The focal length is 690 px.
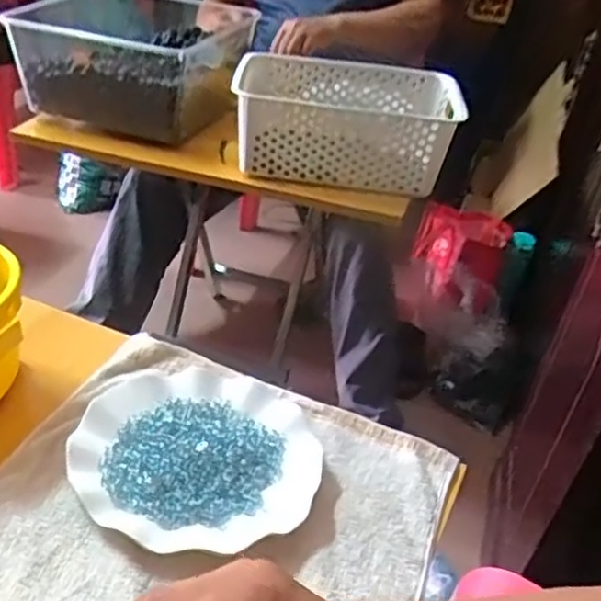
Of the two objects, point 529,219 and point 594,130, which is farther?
point 529,219

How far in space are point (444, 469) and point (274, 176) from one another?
57.9cm

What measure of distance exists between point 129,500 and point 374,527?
177 millimetres

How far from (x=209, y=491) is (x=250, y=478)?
1.28 inches

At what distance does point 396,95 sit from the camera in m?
1.124

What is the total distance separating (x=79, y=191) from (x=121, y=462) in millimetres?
1650

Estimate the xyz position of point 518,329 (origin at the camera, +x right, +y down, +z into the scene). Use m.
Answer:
(0.447, 0.073, 1.491)

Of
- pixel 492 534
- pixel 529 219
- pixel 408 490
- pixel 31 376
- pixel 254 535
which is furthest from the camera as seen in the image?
pixel 529 219

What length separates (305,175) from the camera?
3.335 feet

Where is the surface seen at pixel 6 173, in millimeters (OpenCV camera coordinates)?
(-891, -369, 2119)

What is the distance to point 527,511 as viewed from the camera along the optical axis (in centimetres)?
90.8

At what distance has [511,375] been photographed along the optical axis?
140.5 cm

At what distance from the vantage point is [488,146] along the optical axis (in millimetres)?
1780

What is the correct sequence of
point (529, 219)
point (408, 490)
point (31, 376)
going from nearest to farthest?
point (408, 490)
point (31, 376)
point (529, 219)

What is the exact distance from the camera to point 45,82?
106.8cm

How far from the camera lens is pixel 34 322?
2.168ft

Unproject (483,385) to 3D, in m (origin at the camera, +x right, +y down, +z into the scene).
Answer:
(0.369, 0.184, 1.437)

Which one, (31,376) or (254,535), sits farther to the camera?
(31,376)

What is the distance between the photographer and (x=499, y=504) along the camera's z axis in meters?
1.021

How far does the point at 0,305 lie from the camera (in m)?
0.493

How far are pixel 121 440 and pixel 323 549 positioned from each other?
17.1 cm

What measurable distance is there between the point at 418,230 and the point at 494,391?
16.47 inches
